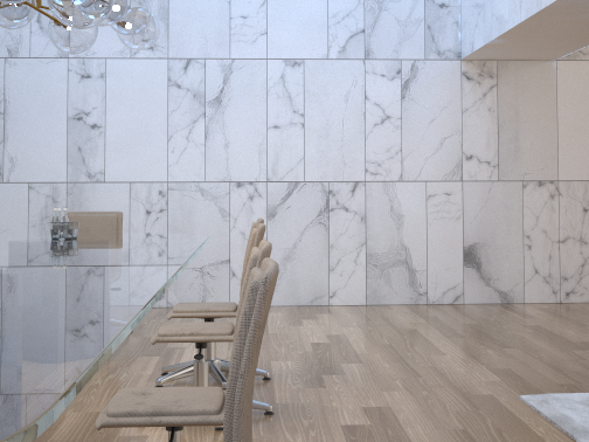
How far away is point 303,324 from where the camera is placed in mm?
9144

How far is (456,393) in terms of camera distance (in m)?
6.06

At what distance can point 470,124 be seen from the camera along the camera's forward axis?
10.6 m

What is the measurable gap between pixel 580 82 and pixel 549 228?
5.08 ft

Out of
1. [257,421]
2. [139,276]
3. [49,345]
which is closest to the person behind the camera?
[49,345]

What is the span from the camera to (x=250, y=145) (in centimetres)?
1049

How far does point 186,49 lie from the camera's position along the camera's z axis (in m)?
10.4

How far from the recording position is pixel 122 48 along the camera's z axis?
10.4 meters

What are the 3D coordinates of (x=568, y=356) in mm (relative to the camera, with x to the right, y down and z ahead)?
(1929, 945, 7349)

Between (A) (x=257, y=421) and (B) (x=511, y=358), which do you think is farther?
(B) (x=511, y=358)

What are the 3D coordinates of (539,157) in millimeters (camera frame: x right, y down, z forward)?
(2525, -655, 10606)

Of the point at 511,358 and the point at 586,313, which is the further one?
the point at 586,313

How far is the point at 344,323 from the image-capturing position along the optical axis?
920 centimetres

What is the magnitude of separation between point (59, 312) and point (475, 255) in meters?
8.02

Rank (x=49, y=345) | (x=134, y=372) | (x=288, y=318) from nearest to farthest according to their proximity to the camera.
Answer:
(x=49, y=345) < (x=134, y=372) < (x=288, y=318)

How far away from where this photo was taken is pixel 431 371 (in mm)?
6792

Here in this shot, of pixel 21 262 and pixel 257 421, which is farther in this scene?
pixel 257 421

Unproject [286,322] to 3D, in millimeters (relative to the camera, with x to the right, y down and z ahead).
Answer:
(-65, 890, 9309)

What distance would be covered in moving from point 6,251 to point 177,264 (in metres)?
1.51

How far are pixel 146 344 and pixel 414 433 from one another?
134 inches

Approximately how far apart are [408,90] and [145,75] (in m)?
2.68

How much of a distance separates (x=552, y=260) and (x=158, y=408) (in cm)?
778

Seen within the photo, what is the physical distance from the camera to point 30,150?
34.1ft
